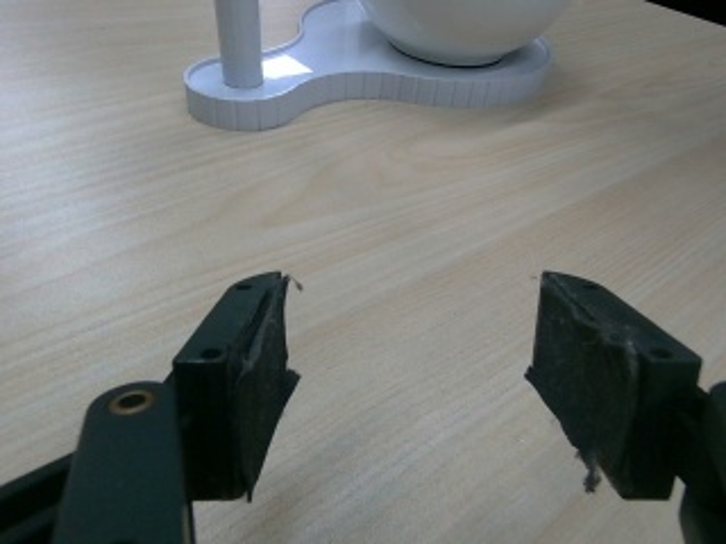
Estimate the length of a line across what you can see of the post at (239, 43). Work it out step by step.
True span ≈ 1.8 cm
Edges: (221, 44), (260, 42)
Span in pixels = √((260 − 221)² + (44 − 42)²) = 39 px
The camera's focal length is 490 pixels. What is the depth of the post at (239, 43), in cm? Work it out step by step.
Depth = focal length × true span / span in pixels = 490 × 1.8 / 39 = 22.6 cm
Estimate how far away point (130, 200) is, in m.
0.188
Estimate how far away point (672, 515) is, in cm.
11.6
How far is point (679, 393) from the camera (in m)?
0.068
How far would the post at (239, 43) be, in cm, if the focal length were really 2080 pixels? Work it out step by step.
Depth = focal length × true span / span in pixels = 2080 × 1.8 / 39 = 96.0 cm
